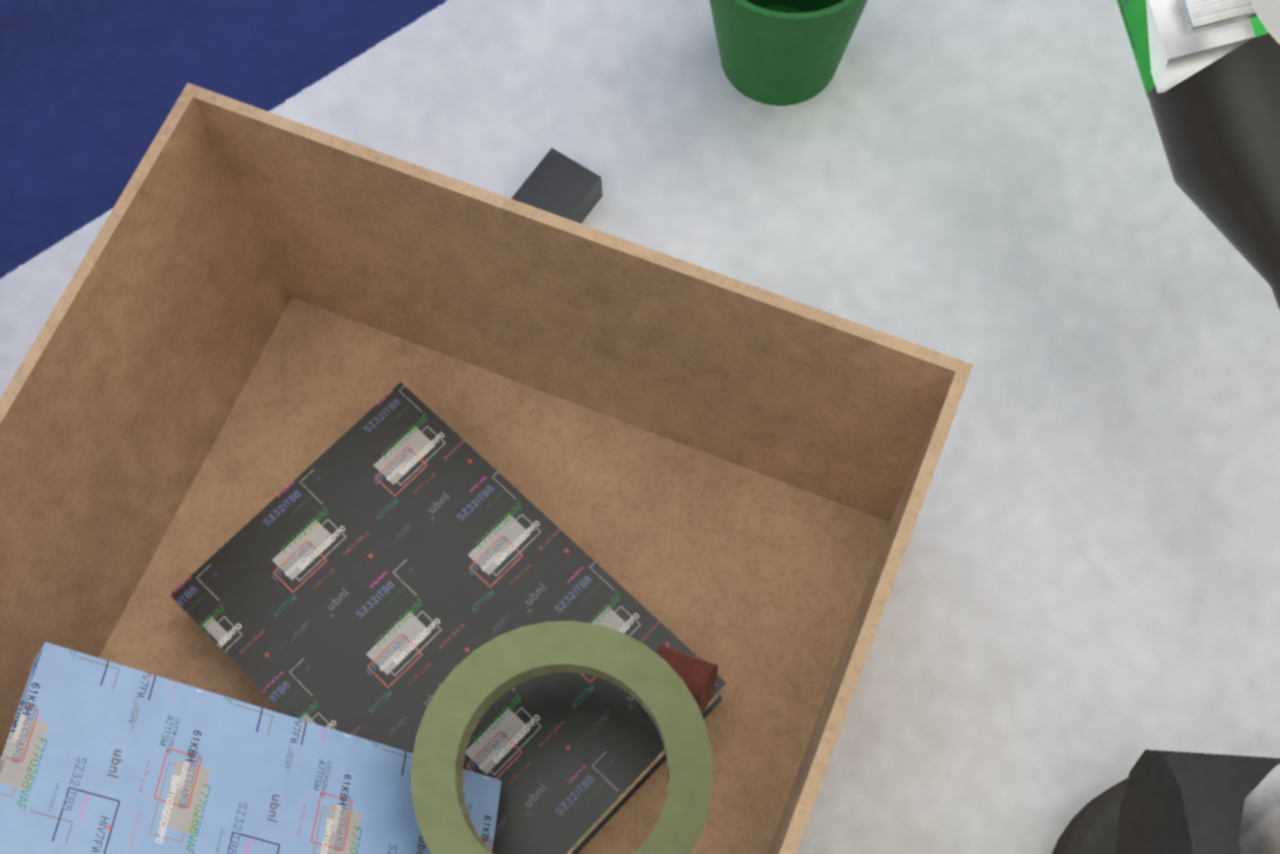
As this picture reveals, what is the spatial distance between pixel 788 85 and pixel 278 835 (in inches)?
16.16

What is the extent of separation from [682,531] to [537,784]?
0.13 m

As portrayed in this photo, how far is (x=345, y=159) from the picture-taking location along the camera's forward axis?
22.75 inches

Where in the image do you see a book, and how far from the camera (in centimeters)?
(415, 601), 65.2 centimeters

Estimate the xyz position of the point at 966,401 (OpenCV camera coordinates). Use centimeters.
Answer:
(14.7, -1.1, 71.7)

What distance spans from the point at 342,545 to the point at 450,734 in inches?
4.81

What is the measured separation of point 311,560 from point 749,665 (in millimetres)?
188

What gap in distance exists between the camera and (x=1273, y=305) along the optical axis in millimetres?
732

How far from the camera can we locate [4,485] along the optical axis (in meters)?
0.55

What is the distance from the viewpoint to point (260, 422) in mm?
715

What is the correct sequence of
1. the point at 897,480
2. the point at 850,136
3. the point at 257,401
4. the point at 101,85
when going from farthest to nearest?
the point at 101,85 → the point at 850,136 → the point at 257,401 → the point at 897,480

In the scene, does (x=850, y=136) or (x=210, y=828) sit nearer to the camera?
(x=210, y=828)

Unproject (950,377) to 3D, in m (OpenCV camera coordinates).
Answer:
(0.106, -0.017, 0.544)

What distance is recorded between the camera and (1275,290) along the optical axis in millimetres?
618

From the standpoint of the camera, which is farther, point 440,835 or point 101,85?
point 101,85

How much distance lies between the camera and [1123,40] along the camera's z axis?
30.89 inches

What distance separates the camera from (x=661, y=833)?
1.839 ft

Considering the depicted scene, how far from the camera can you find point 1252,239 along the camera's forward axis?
24.08 inches
